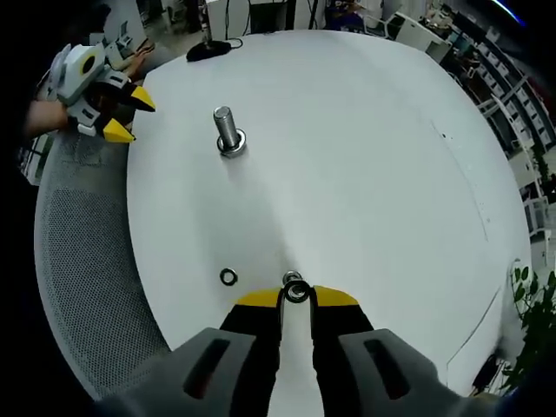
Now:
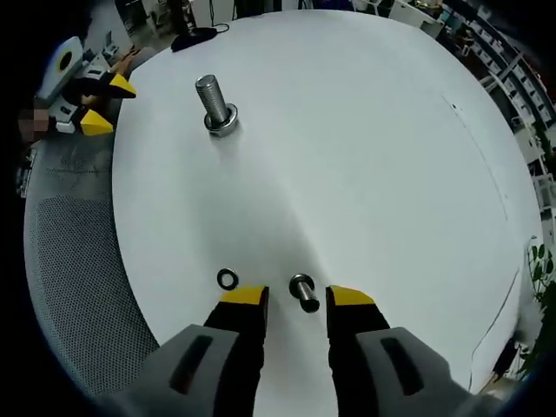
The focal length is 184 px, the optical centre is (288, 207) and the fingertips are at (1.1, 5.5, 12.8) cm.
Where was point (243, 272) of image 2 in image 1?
[241, 271]
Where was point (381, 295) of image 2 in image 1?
[367, 300]
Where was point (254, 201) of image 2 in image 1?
[254, 216]
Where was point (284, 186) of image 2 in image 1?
[280, 205]
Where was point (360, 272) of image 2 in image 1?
[344, 278]
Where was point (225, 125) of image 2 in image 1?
[235, 149]
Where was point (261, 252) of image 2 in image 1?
[257, 256]
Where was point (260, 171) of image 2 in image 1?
[261, 191]
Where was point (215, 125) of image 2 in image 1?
[227, 148]
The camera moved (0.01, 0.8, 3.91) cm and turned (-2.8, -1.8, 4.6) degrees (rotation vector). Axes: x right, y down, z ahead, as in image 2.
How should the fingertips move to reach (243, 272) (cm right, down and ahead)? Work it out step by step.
In image 1: (241, 271)
Lens distortion: small
Corrected for the turn = (241, 271) rotated by (2.8, 1.8, -4.6) degrees = (253, 264)
Disparity in x = 253 - 243 = 10 px
Pixels from centre = 253 - 288 = -35 px
Depth = (focal length * move right - pixels from centre * move ahead) / disparity = (184 * 0.01 - (-35) * 3.91) / 10 = (1.84 - (-136.85)) / 10 = 138.69 / 10 = 13.9 cm
Right of the camera ≈ -3.7 cm
Down from the camera ≈ 5.3 cm
From the fingertips = (right, down, depth) - fingertips = (-3.7, 5.3, 13.9) - (1.1, 5.5, 12.8) = (-4.8, -0.2, 1.1) cm
Between the fingers? maybe
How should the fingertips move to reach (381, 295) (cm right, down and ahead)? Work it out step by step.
In image 1: (367, 300)
Lens distortion: too large to triangulate
Depth by eye ≈ 14.0 cm
Right of the camera ≈ 8.7 cm
Down from the camera ≈ 8.2 cm
From the fingertips = (right, down, depth) - fingertips = (8.7, 8.2, 14.0) - (1.1, 5.5, 12.8) = (7.6, 2.7, 1.2) cm
Between the fingers? no
